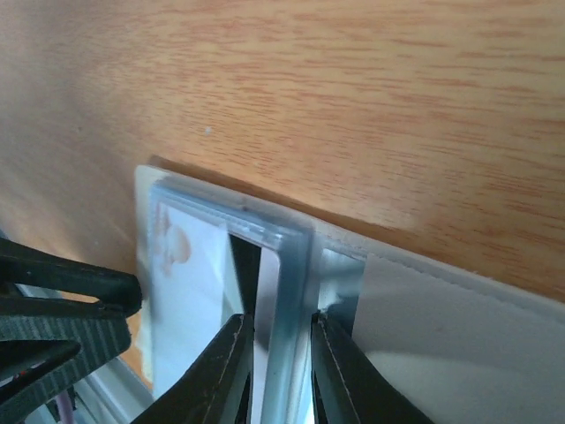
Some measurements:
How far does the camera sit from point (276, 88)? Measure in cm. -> 9.5 cm.
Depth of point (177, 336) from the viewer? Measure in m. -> 0.129 m.
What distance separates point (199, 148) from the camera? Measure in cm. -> 12.0 cm.
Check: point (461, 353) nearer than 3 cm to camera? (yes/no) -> No.
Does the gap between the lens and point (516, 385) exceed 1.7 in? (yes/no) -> Yes.
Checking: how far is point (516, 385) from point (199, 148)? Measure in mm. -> 106 mm.
